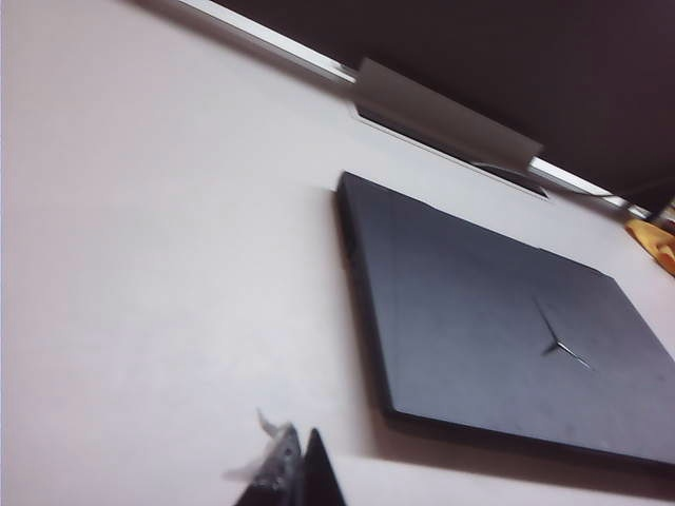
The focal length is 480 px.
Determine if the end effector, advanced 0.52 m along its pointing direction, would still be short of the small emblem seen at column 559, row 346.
no
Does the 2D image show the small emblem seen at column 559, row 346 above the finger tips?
Yes.
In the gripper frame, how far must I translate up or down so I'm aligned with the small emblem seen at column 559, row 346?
Move the gripper 0.182 m down.
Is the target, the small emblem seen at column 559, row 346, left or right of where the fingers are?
Right, I think.
